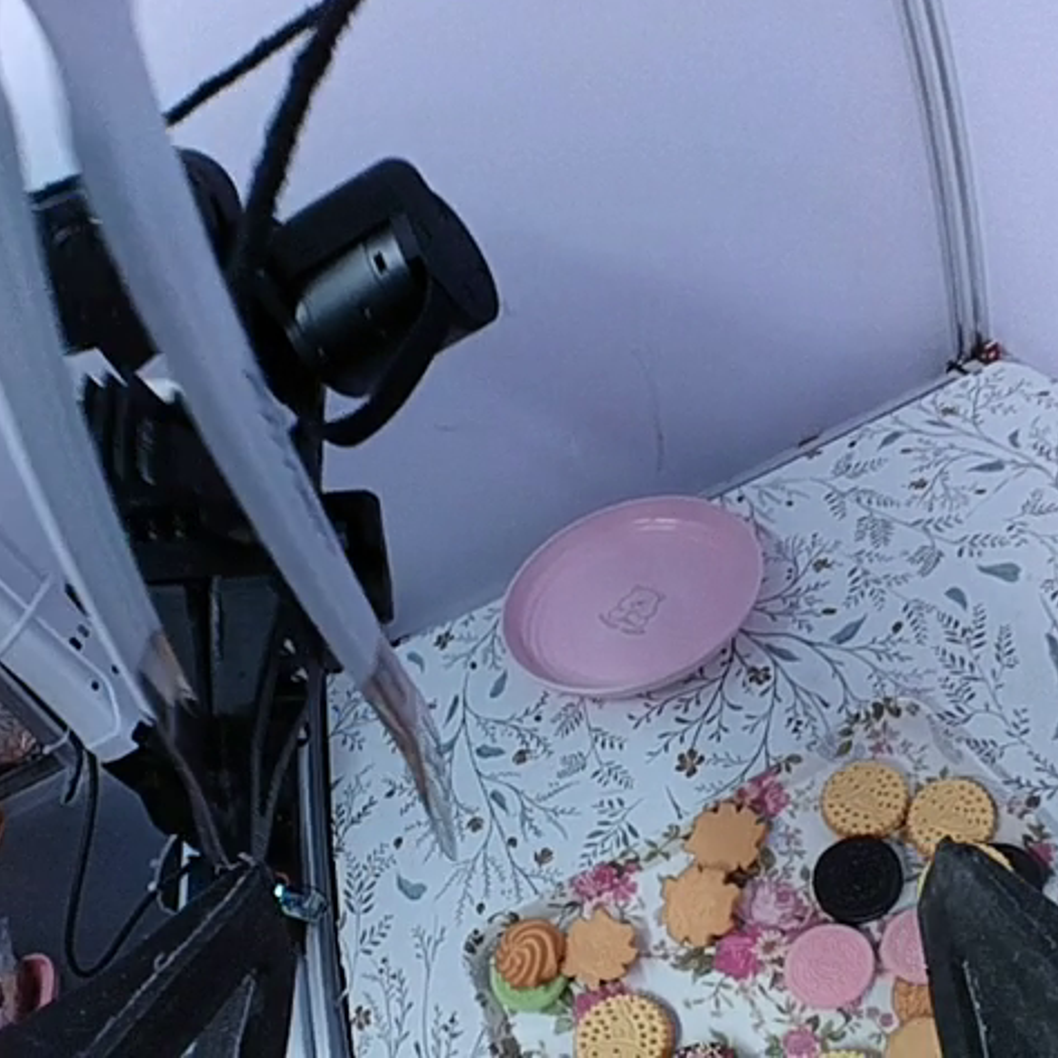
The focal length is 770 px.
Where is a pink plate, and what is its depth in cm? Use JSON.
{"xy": [647, 587], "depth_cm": 57.3}
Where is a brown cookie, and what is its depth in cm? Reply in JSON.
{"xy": [725, 835], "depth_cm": 37.9}
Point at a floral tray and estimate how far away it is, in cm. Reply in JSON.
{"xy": [732, 1000], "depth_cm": 31.6}
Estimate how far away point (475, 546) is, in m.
0.69
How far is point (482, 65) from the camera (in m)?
0.48
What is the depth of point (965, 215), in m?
0.64
